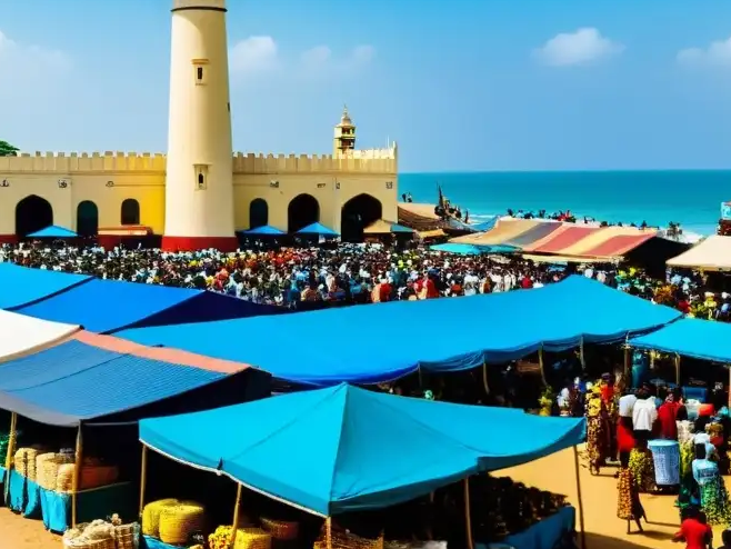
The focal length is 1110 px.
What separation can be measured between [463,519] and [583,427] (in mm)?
1716

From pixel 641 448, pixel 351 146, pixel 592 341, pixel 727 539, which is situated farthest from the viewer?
pixel 351 146

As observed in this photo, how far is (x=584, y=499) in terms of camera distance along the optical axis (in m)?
12.5

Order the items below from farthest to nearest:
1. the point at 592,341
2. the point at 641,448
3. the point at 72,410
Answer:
the point at 592,341 > the point at 641,448 > the point at 72,410

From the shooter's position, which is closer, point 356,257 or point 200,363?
point 200,363

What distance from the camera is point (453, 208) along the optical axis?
64706mm

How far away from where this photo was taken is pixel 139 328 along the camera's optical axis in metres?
15.6

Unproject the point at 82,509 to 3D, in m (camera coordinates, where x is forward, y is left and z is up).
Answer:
(10.62, 2.71, -2.25)

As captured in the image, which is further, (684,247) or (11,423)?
(684,247)

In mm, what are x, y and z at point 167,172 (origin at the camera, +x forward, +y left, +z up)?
(43702, 7886, 4039)

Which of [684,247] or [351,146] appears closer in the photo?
[684,247]

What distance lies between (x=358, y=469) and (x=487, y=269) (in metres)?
22.2

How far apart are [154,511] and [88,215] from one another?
1434 inches

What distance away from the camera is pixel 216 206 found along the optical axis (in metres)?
42.1

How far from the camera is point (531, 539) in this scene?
1006cm

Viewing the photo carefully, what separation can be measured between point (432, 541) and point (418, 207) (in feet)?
172

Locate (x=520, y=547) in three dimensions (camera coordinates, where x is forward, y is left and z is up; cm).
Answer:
(988, -134, -236)

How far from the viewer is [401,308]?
16.8 m

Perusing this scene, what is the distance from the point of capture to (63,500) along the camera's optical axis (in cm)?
1071

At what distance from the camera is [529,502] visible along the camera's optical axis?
406 inches

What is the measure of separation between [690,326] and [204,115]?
90.1 feet

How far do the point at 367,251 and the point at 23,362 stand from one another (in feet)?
79.4

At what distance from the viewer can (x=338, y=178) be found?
1884 inches
